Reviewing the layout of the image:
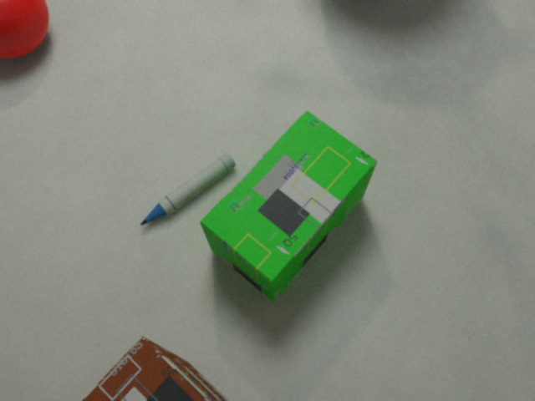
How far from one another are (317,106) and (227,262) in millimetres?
175

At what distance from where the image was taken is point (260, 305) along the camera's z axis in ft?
1.449

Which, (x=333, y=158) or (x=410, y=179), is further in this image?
(x=410, y=179)

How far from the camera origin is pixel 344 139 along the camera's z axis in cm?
41.0

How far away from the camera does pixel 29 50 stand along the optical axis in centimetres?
51.8

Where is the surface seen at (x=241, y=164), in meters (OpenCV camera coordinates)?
(-0.024, -0.033, 0.489)

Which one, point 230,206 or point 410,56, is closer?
point 230,206

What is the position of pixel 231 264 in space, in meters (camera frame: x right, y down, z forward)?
(-0.029, 0.052, 0.435)

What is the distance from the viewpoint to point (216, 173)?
472 millimetres

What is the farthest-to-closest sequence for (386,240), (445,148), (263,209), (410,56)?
(410,56)
(445,148)
(386,240)
(263,209)

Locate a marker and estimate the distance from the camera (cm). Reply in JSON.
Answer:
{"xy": [191, 188], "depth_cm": 46.6}

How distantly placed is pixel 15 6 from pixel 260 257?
1.063ft

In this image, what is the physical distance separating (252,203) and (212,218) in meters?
0.031

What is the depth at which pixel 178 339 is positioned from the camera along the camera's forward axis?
0.433 m

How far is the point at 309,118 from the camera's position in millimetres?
417

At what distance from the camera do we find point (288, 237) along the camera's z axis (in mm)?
382

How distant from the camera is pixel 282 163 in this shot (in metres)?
0.404

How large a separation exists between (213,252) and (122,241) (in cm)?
8.0
